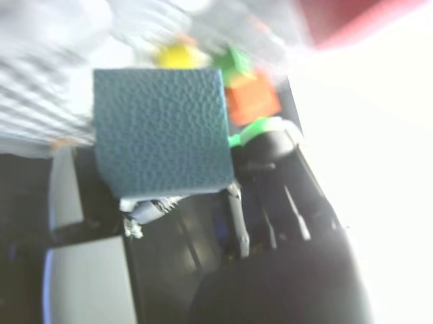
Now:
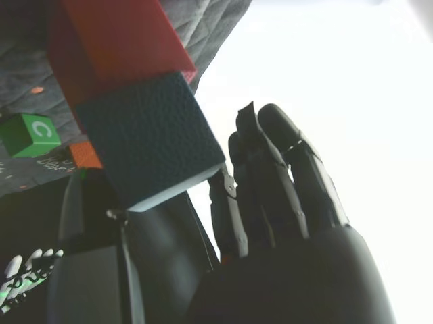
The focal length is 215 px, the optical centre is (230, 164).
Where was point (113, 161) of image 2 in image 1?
moved
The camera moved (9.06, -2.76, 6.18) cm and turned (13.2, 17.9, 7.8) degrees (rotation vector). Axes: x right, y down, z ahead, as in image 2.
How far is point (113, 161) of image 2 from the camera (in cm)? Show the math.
Match in image 1: it moved, so can't triangulate
Depth by eye ~ 10.4 cm
